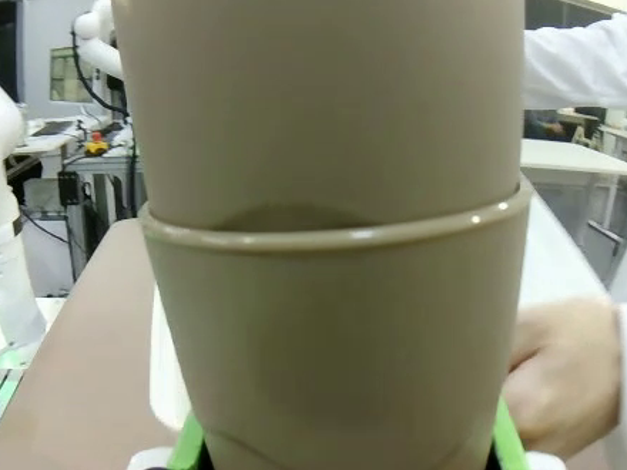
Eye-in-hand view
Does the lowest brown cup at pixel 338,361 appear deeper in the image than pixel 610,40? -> no
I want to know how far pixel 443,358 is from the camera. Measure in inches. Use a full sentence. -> The camera sees pixel 443,358 at a depth of 3.1 inches.
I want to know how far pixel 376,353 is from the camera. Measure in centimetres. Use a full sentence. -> Pixel 376,353 sits 7.6 centimetres from the camera.
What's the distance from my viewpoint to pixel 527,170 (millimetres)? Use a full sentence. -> The distance between the lens and pixel 527,170 is 1870 millimetres.
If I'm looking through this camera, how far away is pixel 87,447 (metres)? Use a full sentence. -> Looking through the camera, pixel 87,447 is about 0.390 metres away.
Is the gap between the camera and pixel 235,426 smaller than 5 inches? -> yes
